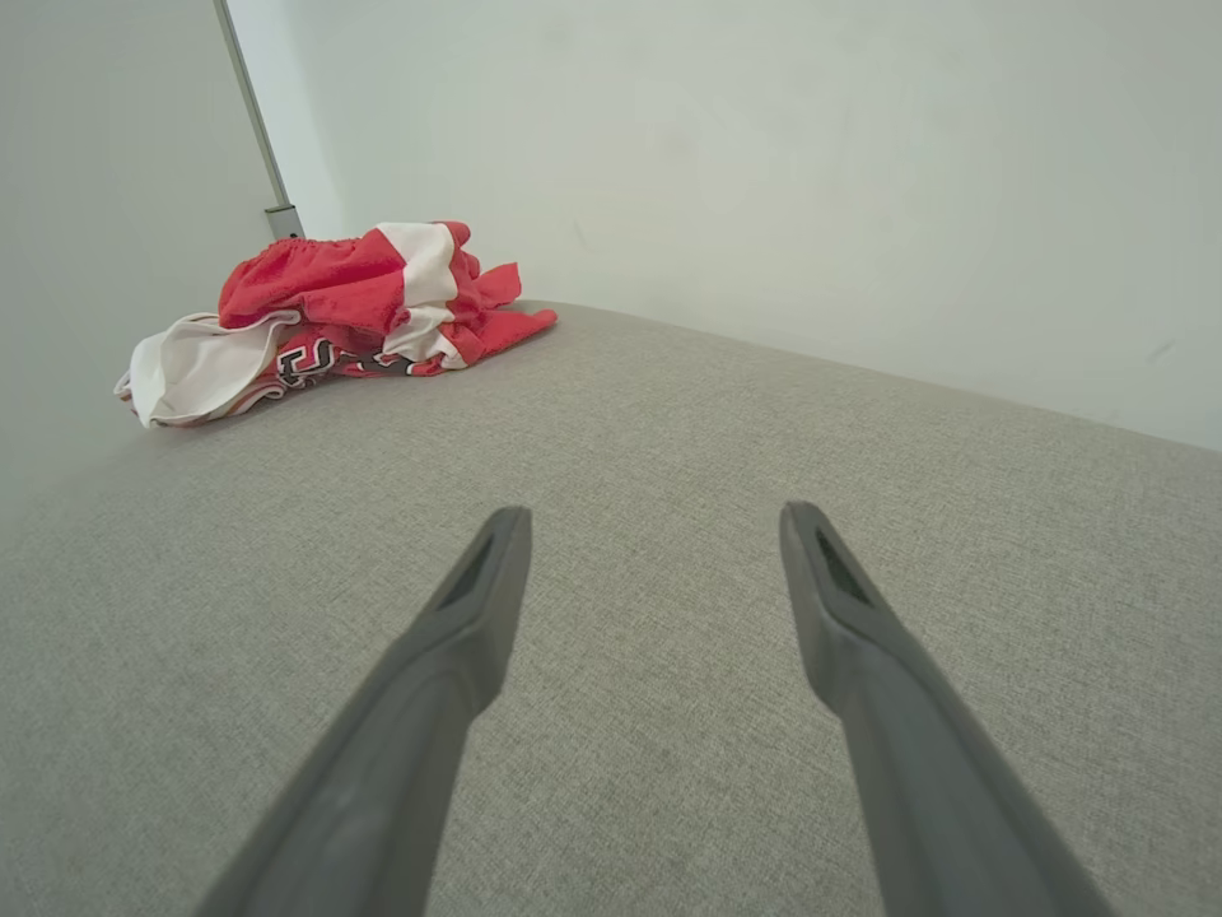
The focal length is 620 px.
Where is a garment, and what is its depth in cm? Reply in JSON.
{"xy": [378, 303], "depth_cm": 39.3}
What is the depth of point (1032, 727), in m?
0.19
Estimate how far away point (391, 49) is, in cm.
79.0
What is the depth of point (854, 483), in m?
0.29
